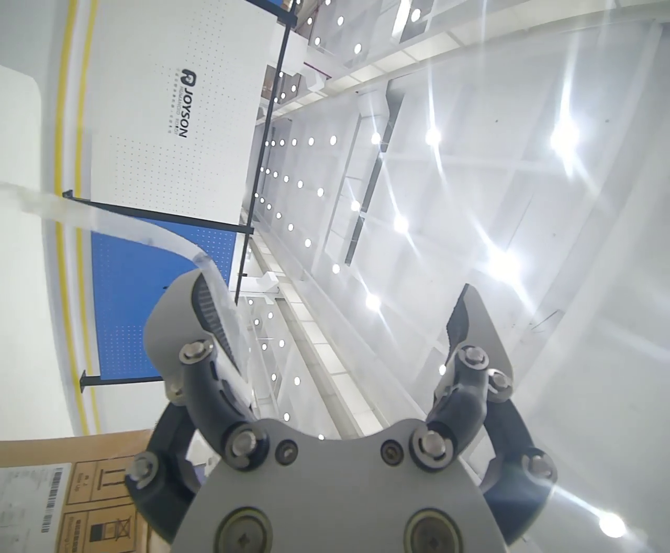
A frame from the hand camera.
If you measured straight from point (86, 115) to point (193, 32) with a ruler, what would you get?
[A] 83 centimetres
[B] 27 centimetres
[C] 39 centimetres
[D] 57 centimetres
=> [A]
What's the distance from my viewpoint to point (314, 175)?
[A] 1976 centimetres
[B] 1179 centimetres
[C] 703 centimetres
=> [B]
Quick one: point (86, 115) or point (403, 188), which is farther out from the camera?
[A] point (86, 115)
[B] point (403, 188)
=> [B]
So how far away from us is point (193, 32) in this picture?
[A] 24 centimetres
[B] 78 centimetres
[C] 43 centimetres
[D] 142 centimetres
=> [D]
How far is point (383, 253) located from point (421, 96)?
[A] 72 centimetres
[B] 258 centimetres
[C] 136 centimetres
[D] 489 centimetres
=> [D]
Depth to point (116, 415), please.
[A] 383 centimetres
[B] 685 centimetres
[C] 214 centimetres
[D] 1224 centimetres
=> [C]
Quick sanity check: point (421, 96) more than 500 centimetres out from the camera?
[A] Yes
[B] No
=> [A]
